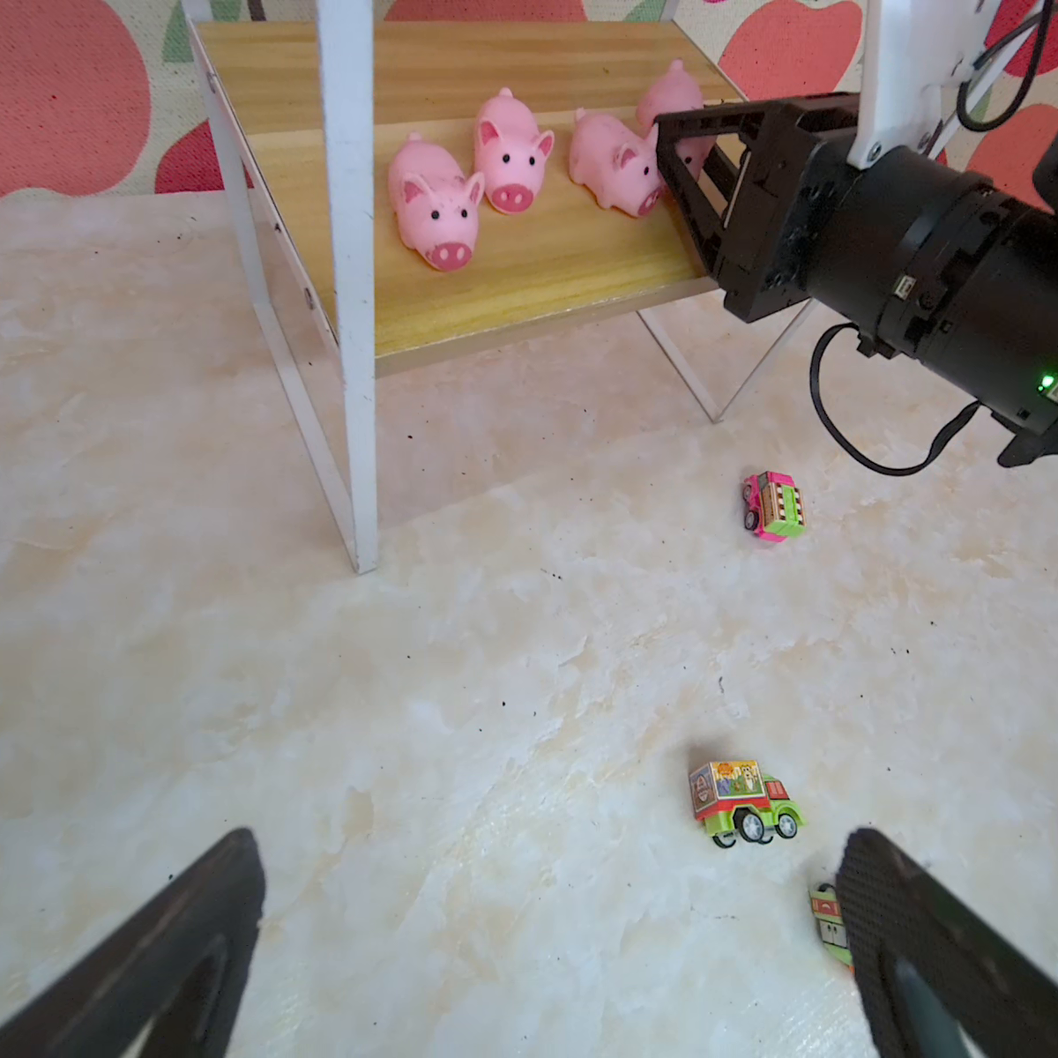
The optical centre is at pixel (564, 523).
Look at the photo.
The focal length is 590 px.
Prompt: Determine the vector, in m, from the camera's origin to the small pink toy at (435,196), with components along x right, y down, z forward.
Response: (-0.044, -0.110, 0.219)

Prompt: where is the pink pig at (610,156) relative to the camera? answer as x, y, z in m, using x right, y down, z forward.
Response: (0.025, -0.149, 0.264)

